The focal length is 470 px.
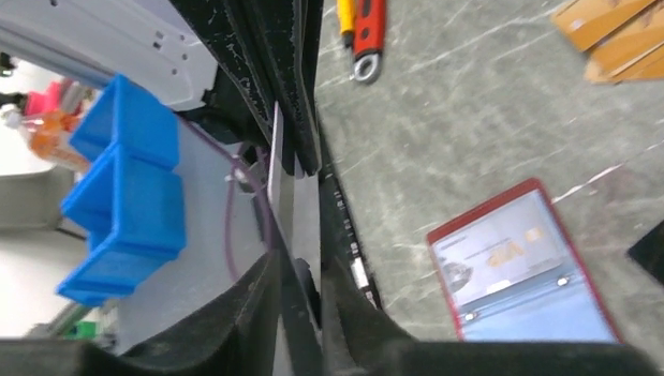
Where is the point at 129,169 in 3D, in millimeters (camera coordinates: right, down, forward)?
(-296, -26, 667)

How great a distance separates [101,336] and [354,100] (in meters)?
0.605

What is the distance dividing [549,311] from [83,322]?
2.765 feet

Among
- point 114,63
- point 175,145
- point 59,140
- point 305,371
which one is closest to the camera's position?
point 114,63

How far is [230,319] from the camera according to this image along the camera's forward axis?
3.42 inches

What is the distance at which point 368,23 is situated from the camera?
523 millimetres

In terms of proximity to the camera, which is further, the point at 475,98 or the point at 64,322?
the point at 64,322

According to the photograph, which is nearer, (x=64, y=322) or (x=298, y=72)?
(x=298, y=72)

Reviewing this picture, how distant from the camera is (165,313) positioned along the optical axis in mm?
669

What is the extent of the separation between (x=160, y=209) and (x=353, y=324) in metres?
0.643

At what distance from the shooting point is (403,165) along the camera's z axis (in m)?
0.453

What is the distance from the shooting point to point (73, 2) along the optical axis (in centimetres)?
35.9

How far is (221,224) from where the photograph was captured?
0.631m

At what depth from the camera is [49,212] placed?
2656mm

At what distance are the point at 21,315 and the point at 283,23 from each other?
114.48 inches

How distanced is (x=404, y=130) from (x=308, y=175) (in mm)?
319

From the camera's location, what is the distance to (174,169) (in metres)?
0.762

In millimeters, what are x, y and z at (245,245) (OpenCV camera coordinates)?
(-110, 73, 581)

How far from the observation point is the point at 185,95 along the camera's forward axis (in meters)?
0.445

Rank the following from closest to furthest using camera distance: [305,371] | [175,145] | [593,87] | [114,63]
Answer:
[593,87] < [114,63] < [305,371] < [175,145]

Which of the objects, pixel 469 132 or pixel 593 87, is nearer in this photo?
pixel 593 87

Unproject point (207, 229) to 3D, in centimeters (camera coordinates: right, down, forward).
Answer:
(-17.7, 5.9, 65.2)

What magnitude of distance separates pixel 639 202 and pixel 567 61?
0.126 metres
